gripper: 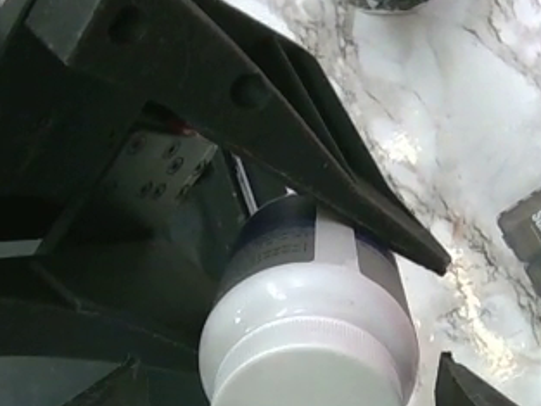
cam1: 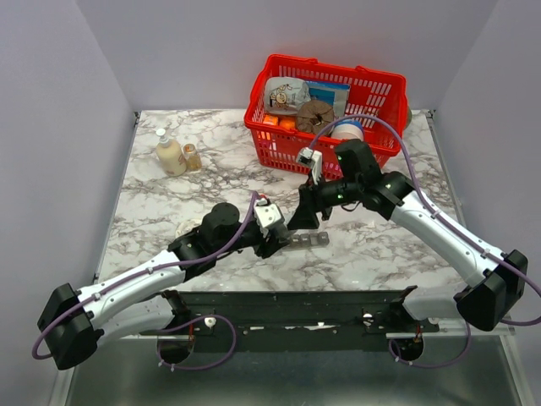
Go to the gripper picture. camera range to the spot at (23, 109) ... 6 inches
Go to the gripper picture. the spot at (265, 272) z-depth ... 6 inches
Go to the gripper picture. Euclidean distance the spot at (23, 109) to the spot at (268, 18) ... 14 inches
